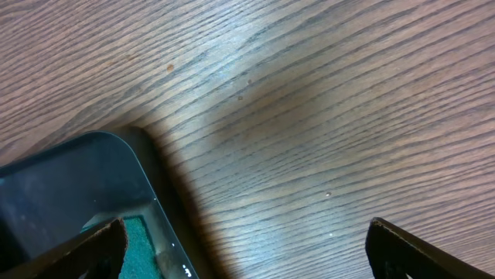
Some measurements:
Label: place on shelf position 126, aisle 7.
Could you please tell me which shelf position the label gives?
The label gives shelf position 126.
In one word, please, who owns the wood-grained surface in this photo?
Unknown
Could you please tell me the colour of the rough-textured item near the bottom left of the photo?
Teal green
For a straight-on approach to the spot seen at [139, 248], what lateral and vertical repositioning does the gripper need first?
It needs 3.4 in left and 3.6 in down.
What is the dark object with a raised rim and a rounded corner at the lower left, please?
It looks like a tray or shallow bin.
